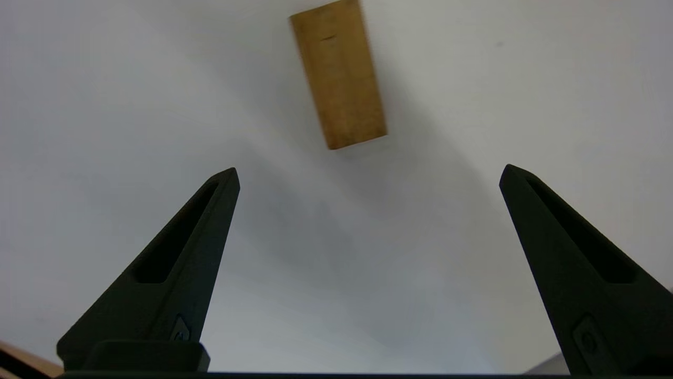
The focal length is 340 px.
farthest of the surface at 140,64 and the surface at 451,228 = The surface at 451,228
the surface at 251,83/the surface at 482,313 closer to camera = The surface at 251,83
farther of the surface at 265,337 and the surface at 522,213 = The surface at 265,337
